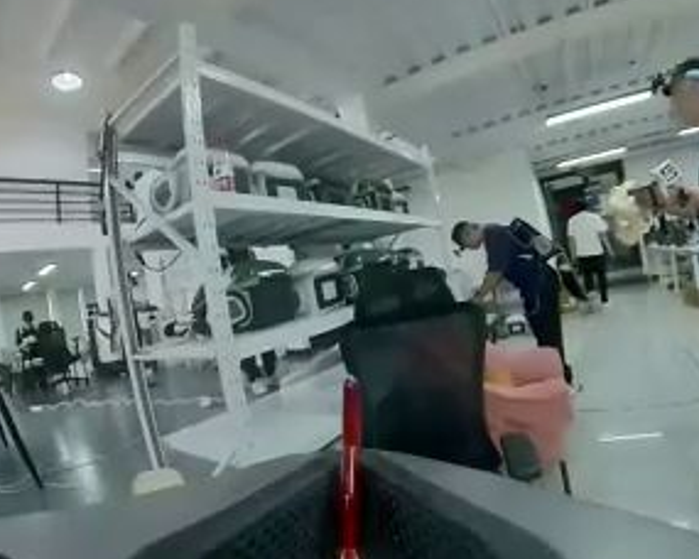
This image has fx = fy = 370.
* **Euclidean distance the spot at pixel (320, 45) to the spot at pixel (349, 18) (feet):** 1.2
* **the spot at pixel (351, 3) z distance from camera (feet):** 7.1
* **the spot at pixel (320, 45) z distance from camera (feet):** 8.5
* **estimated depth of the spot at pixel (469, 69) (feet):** 9.7
